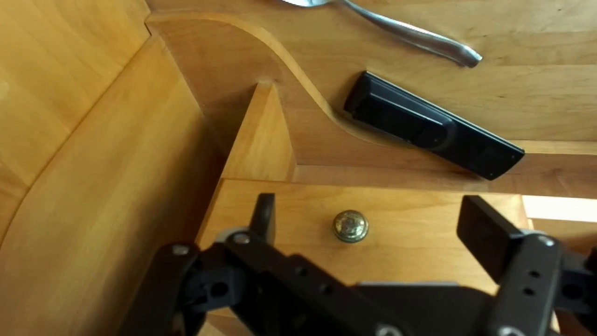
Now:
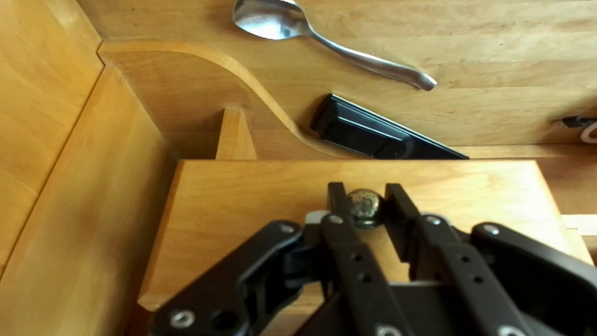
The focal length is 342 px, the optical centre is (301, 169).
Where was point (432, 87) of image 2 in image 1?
[476, 63]
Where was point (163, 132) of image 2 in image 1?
[203, 108]
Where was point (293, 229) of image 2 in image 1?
on the gripper
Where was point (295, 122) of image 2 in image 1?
[328, 103]
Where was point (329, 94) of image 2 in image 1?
[363, 71]
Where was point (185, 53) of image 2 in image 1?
[220, 21]
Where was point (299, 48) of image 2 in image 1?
[331, 18]
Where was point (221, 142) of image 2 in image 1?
[249, 111]
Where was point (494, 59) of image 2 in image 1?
[551, 28]
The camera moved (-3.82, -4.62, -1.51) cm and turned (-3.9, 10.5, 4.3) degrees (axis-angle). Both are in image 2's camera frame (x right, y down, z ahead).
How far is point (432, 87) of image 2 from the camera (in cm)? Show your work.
Match in image 1: (476, 63)
Lens distortion: small
Without the rotation = (476, 63) rotated by (3.9, -10.5, -4.3) degrees = (397, 35)
Disparity in y = 35 - 87 = -52 px
Pixels from centre = 35 - 169 = -134 px
Depth = (focal length · move down - pixels from centre · move ahead) / disparity = (342 · (-4.62) - (-134) · (-1.51)) / (-52) = (-1580.04 - 202.34) / (-52) = -1782.38 / (-52) = 34.3 cm
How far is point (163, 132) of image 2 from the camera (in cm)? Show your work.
Match in image 1: (203, 108)
Lens distortion: small
Without the rotation = (203, 108) rotated by (3.9, -10.5, -4.3) degrees = (123, 89)
Disparity in y = 89 - 132 = -43 px
Pixels from centre = 89 - 169 = -80 px
Depth = (focal length · move down - pixels from centre · move ahead) / disparity = (342 · (-4.62) - (-80) · (-1.51)) / (-43) = (-1580.04 - 120.8) / (-43) = -1700.84 / (-43) = 39.6 cm
